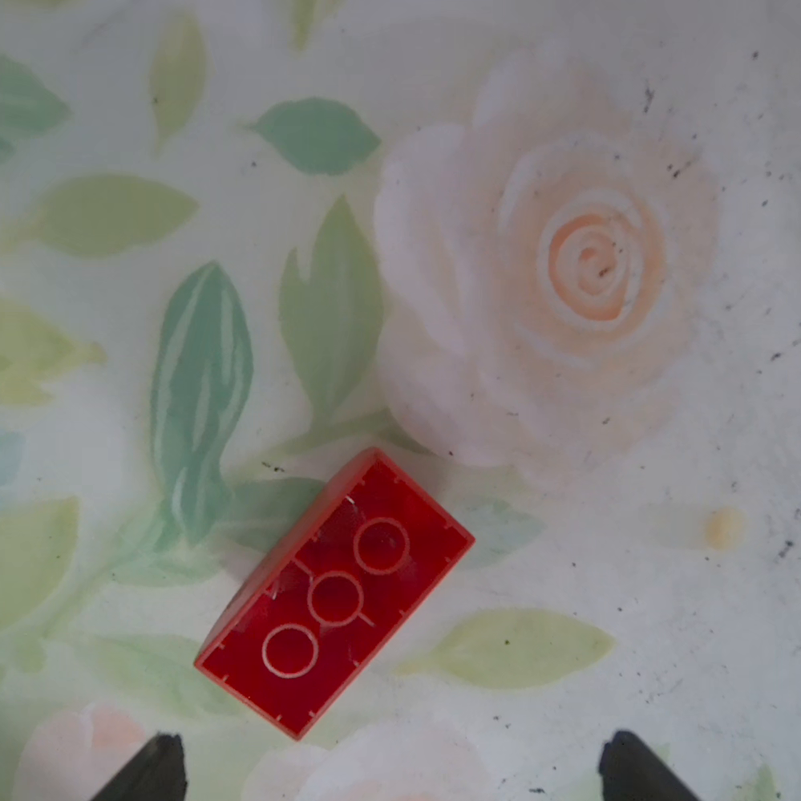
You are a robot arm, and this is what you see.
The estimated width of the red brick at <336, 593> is 0.034 m.
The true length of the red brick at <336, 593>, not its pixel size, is 0.063 m.
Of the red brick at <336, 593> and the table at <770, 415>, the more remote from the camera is the table.
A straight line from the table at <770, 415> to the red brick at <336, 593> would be 0.130 m long.
